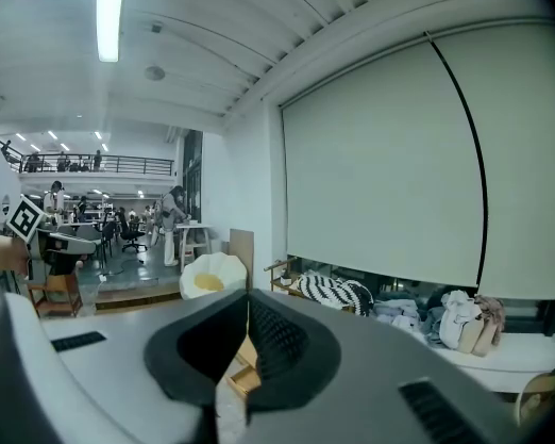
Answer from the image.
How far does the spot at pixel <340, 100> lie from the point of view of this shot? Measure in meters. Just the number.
1.308
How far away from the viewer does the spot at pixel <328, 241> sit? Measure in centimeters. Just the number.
155.5
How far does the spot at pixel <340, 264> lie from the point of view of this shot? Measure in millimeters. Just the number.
1466
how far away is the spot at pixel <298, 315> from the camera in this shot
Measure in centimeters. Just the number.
7.9
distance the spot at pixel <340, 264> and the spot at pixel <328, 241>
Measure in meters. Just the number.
0.249
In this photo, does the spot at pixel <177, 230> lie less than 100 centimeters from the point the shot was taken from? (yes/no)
no
